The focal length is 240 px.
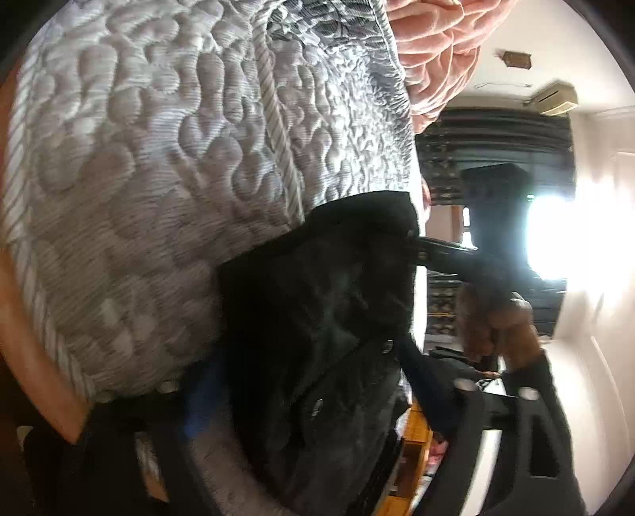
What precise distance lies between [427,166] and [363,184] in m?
3.049

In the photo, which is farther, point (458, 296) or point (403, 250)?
point (458, 296)

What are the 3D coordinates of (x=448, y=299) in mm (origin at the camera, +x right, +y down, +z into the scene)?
(1942, 422, 3242)

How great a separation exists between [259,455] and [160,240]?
0.122m

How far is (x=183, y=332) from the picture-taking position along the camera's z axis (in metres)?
0.089

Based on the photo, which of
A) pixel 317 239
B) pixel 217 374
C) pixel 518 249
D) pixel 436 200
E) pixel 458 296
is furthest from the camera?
pixel 436 200

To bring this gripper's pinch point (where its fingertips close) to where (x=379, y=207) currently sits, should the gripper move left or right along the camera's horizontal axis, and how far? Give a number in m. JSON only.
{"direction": "right", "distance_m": 0.043}

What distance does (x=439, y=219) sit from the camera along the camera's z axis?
9.652 ft

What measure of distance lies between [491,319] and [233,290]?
0.215m

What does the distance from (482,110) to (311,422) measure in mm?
3493

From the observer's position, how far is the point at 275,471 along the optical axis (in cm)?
11.2

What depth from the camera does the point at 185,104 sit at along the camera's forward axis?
0.080m

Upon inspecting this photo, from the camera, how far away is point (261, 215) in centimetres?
12.8

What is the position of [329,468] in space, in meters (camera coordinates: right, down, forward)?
(0.010, 0.170, 0.160)

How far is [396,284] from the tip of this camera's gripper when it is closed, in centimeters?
7.5

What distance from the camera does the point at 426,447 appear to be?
1658 millimetres

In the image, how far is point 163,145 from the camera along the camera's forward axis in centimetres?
7.5

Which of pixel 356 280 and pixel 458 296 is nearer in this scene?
pixel 356 280

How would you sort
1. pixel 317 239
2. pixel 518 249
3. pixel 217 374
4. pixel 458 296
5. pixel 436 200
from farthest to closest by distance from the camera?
pixel 436 200, pixel 458 296, pixel 518 249, pixel 317 239, pixel 217 374

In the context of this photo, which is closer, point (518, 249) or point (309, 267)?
point (309, 267)

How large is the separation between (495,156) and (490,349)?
10.715ft

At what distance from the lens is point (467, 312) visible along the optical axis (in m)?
0.198

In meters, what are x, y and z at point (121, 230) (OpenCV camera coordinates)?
(-0.068, -0.014, 0.064)

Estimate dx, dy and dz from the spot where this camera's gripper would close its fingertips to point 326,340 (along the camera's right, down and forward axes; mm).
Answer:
(5, 4, 1)

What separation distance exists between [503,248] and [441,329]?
3.890 meters

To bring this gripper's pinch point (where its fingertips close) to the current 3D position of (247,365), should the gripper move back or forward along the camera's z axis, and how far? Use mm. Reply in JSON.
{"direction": "back", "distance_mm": 25}

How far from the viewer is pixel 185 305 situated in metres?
0.090
